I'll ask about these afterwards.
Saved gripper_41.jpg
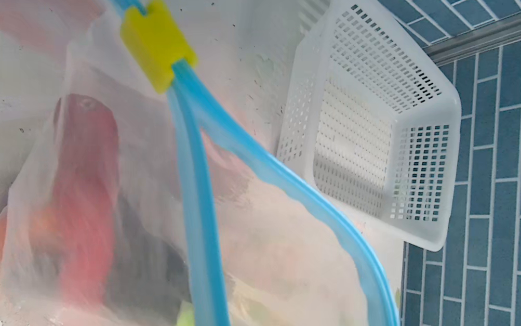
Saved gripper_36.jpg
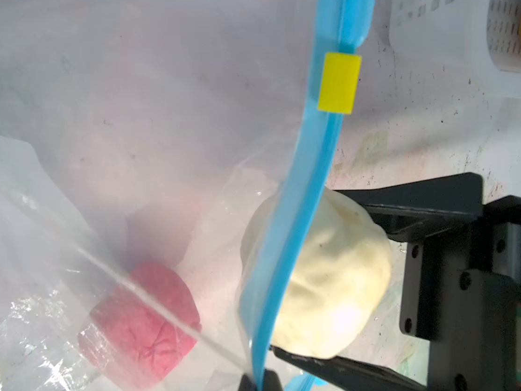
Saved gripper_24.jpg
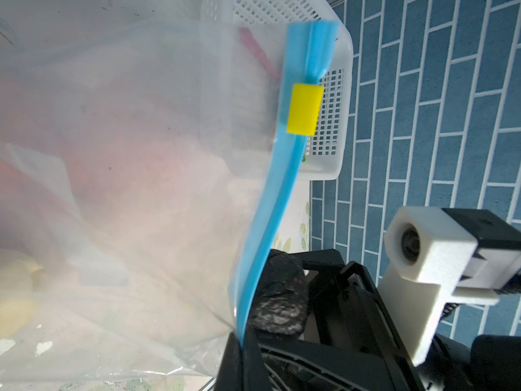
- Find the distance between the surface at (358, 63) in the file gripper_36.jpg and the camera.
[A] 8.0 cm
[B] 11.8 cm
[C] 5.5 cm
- A
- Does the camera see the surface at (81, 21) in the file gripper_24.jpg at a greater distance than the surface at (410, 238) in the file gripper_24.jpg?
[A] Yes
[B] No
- A
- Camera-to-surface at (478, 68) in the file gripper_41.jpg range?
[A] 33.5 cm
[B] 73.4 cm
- B
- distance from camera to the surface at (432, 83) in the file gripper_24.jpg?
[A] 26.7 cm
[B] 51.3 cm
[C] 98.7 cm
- B
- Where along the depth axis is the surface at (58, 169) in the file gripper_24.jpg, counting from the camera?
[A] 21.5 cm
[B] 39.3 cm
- A
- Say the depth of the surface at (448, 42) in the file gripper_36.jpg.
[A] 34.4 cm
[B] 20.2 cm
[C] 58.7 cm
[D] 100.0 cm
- B
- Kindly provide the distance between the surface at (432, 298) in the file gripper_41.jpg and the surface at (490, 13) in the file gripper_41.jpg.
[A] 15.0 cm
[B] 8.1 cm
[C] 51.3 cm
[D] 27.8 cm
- C
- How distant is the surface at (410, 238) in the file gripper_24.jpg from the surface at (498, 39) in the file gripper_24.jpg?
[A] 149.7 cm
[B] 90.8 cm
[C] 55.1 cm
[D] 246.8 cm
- C
